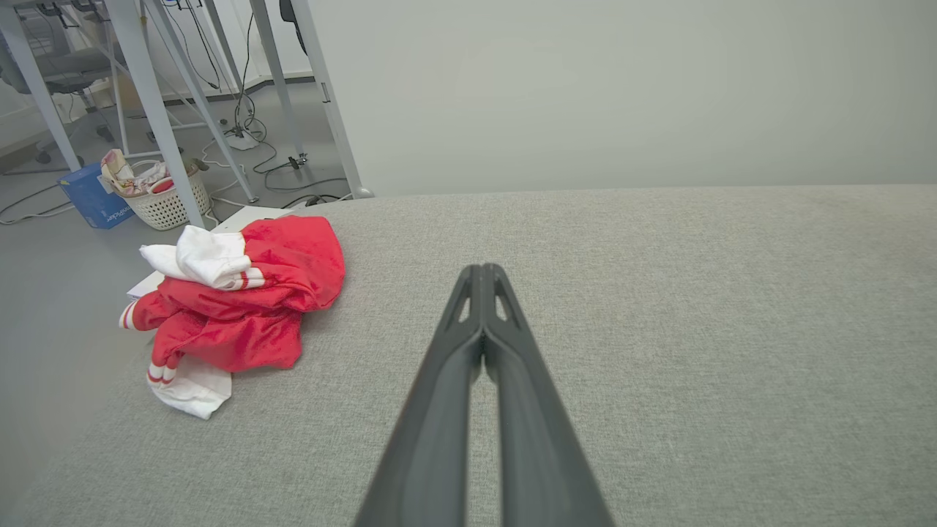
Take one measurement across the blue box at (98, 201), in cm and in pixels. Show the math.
Real size ≈ 20.4 cm
Endpoints: (76, 171), (115, 224)
Size in pixels = √((115 - 76)² + (224 - 171)²) = 66 px
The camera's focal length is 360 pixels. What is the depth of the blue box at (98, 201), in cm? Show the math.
Depth = focal length · real size / size in pixels = 360 · 20.4 / 66 = 111.3 cm
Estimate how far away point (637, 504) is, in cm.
18.2
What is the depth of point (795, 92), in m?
0.53
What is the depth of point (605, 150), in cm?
63.1
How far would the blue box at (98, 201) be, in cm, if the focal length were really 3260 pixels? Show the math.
Depth = focal length · real size / size in pixels = 3260 · 20.4 / 66 = 1007.6 cm
